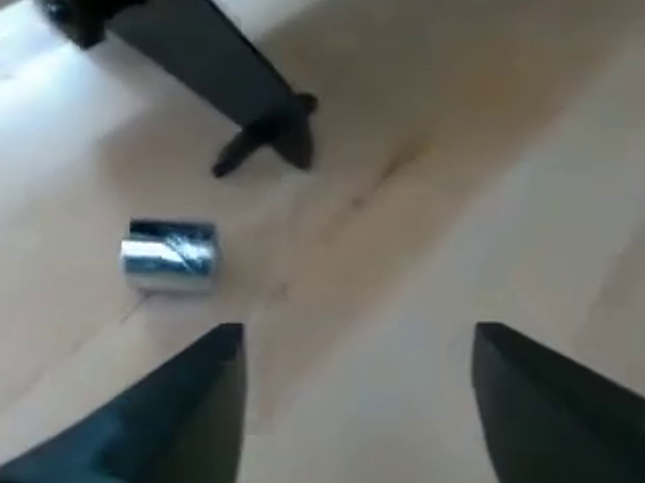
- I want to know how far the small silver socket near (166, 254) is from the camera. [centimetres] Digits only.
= 14.8
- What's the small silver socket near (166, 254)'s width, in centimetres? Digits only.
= 2.2
